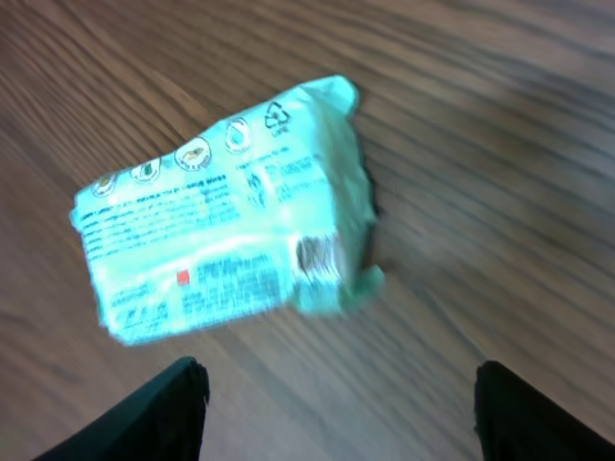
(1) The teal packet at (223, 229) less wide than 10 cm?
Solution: Yes.
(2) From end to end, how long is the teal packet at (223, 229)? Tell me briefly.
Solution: 11.1 cm.
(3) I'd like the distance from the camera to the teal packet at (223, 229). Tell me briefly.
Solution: About 14.5 cm.
